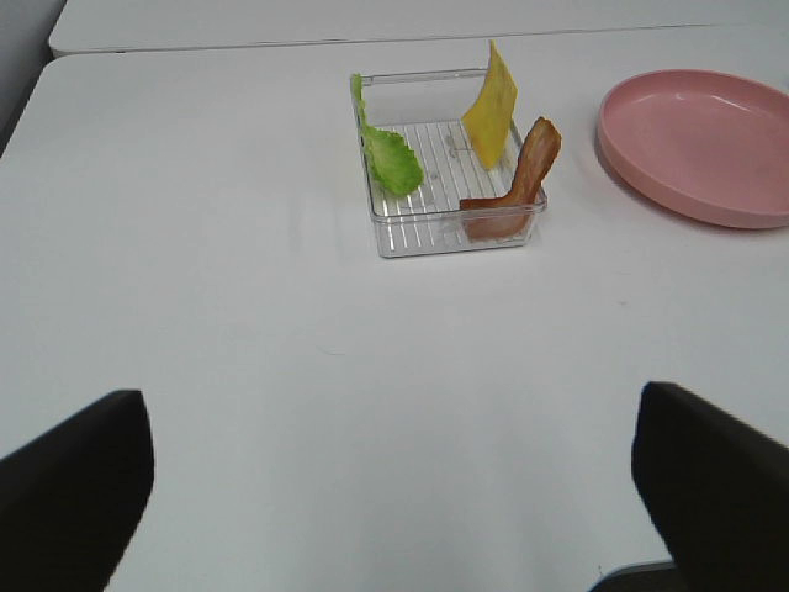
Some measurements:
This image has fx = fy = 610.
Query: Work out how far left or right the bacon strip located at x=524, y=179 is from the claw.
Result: right by 10.8 centimetres
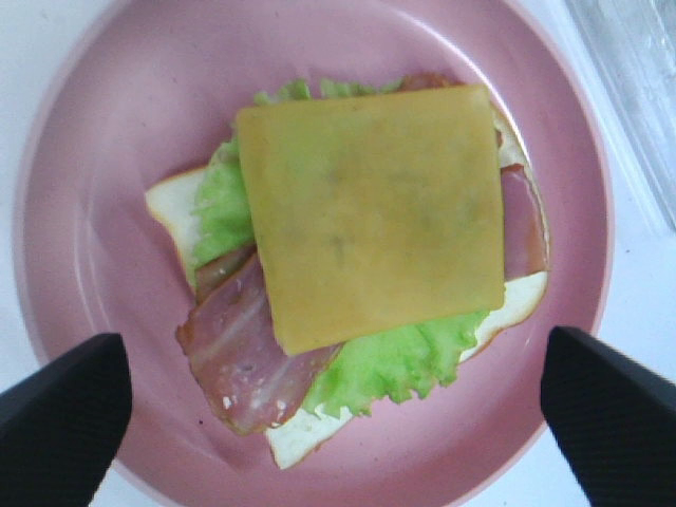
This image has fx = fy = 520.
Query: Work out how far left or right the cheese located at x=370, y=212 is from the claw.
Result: right by 1.2 centimetres
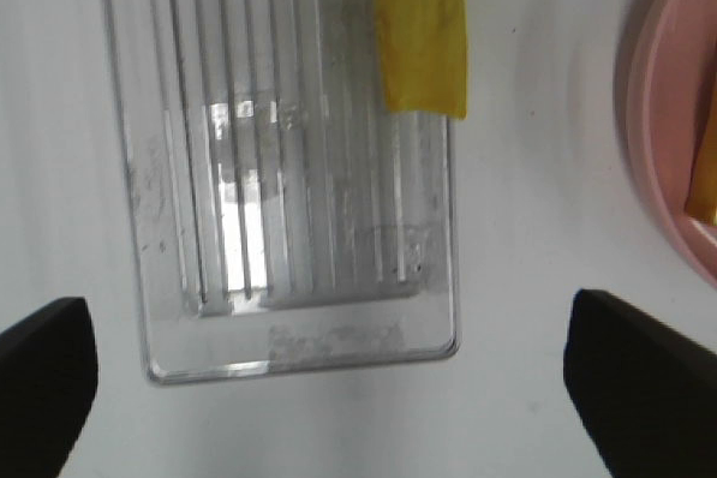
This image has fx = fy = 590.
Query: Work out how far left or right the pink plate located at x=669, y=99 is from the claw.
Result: right by 16.3 centimetres
